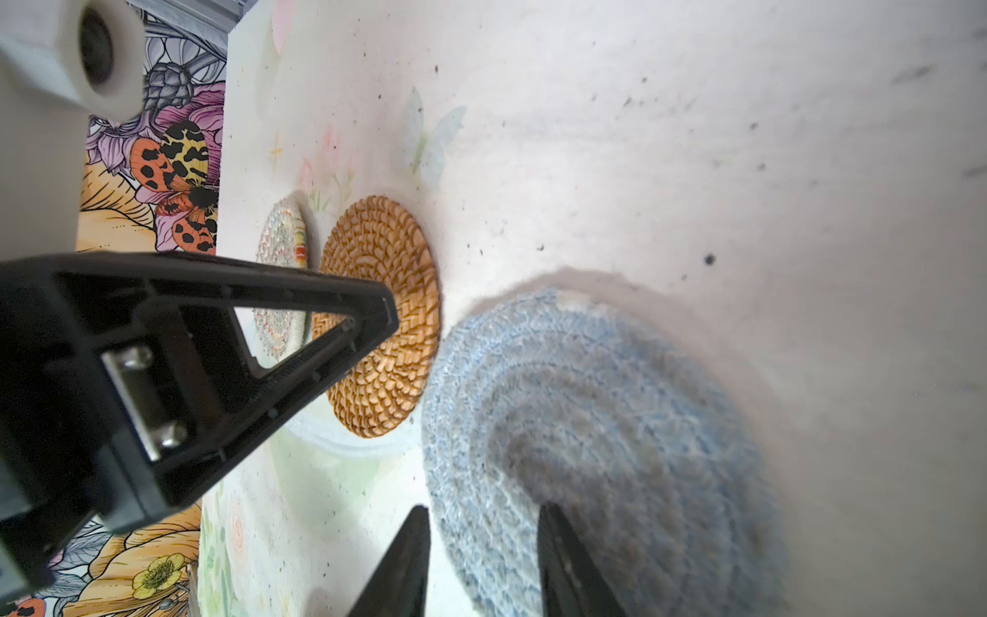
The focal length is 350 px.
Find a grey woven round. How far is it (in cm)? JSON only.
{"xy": [615, 427], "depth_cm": 8.5}
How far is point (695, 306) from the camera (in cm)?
7.9
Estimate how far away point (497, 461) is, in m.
0.110
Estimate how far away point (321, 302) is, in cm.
10.9
